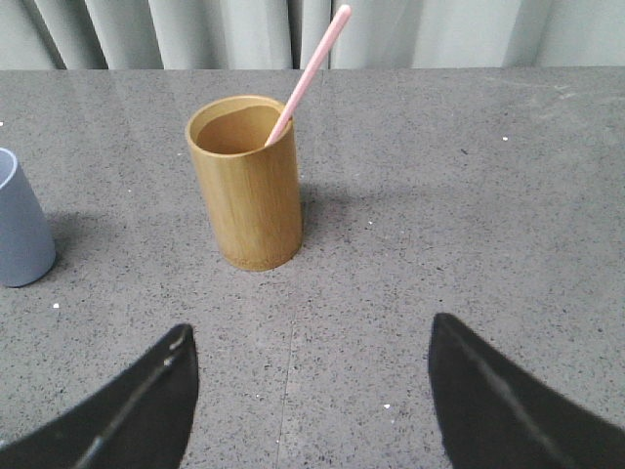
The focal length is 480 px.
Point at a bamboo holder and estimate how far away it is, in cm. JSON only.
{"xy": [246, 178], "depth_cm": 34.5}
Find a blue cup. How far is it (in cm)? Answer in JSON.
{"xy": [26, 244], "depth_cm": 40.1}
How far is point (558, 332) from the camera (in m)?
0.37
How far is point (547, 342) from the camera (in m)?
0.37
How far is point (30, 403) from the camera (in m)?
0.35
